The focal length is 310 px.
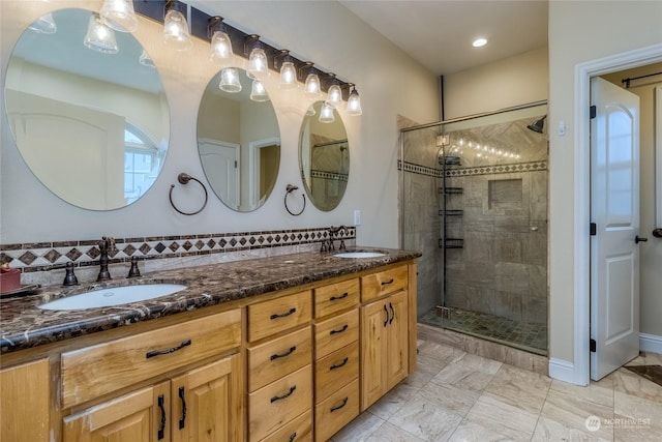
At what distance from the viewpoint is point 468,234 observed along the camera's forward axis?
11.2 feet

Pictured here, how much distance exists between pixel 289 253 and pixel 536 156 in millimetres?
2512

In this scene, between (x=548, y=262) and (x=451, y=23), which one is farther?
(x=451, y=23)

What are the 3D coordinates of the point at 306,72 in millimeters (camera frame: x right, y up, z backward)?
(-167, 1018, -2166)

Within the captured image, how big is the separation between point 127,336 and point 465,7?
311cm

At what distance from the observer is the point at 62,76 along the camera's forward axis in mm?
1243

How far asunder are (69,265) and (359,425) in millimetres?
1571

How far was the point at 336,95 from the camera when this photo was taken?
2.33 m

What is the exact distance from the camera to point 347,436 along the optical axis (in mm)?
1639

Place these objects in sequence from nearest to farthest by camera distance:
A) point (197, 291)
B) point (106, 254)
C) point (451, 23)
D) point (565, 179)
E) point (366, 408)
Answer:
1. point (197, 291)
2. point (106, 254)
3. point (366, 408)
4. point (565, 179)
5. point (451, 23)

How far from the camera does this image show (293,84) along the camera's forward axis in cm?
205

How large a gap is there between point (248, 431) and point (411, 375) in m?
1.43

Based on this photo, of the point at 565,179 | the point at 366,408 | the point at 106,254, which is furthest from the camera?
the point at 565,179

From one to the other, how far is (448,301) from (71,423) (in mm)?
3330

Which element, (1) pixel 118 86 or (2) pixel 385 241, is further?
(2) pixel 385 241

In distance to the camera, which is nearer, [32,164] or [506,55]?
[32,164]

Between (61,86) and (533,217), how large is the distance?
11.5ft

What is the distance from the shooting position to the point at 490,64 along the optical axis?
349cm

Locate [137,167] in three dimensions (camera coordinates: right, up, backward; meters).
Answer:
(-0.87, 0.24, -1.42)

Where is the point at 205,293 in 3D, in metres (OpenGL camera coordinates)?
(-0.41, -0.24, -1.02)

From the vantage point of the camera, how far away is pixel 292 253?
208 centimetres

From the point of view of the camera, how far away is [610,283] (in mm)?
2184

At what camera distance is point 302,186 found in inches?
86.0
